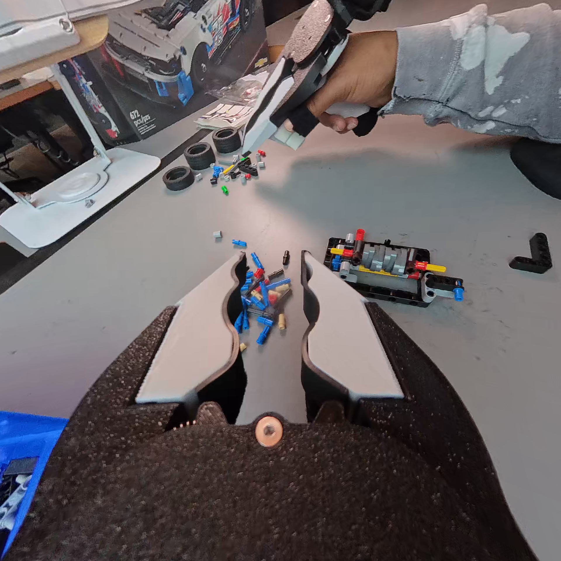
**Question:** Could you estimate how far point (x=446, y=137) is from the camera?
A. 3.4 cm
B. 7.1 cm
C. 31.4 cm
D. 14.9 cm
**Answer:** C.

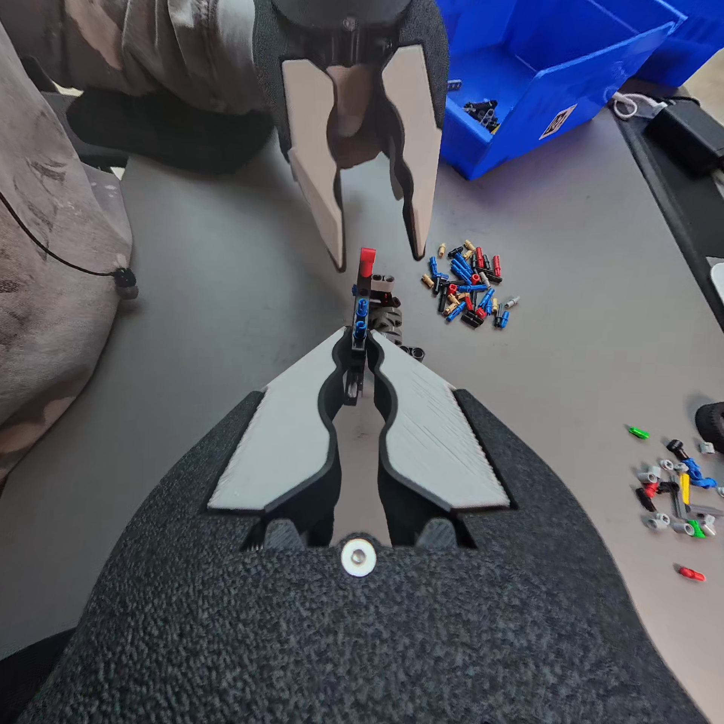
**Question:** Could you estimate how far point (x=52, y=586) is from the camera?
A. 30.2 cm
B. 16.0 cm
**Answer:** B.

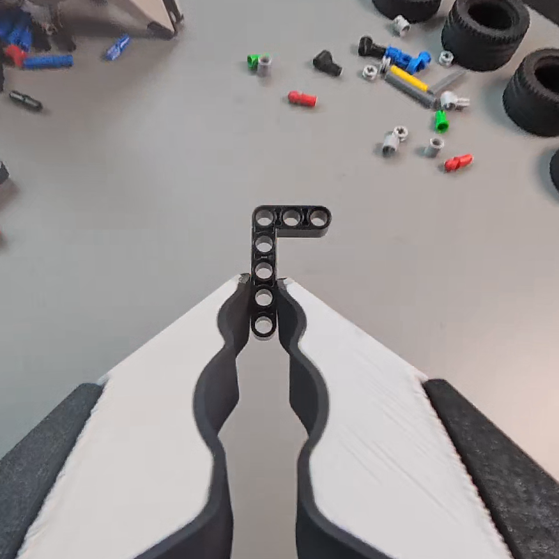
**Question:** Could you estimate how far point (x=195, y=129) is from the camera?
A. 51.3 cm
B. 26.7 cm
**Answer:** B.

